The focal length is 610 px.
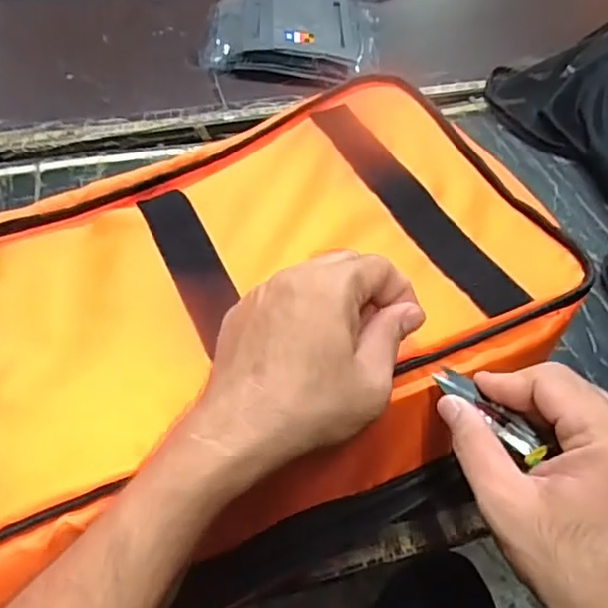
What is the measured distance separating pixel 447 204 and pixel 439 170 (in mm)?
40

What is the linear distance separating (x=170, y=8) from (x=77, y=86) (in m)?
0.28

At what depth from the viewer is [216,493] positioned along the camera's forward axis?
0.838ft

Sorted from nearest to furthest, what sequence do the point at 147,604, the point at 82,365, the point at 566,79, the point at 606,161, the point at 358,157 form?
the point at 147,604 → the point at 82,365 → the point at 358,157 → the point at 606,161 → the point at 566,79

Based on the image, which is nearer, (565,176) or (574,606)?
(574,606)

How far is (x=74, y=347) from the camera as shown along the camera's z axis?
1.257ft

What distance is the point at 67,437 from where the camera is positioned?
34.1 cm

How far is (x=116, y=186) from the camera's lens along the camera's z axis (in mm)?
485

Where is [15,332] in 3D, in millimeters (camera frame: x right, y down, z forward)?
(-184, 18, 383)

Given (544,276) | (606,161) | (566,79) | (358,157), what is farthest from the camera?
(566,79)

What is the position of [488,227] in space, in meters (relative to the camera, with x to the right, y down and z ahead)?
(0.137, -0.057, 0.452)

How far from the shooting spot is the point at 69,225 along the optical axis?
459 millimetres

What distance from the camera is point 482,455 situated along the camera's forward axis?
30.3 centimetres

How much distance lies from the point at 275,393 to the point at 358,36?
2.862 feet

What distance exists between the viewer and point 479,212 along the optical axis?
1.515 feet

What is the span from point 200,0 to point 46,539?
100.8 centimetres

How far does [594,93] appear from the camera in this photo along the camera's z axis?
894 mm

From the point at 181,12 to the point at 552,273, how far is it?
0.87 metres

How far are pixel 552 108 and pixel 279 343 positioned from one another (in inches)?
31.56

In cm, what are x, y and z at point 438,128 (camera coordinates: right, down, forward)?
(11.5, -15.0, 51.8)

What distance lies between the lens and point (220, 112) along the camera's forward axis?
87.3cm

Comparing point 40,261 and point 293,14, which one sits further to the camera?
point 293,14

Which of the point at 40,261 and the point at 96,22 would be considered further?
the point at 96,22
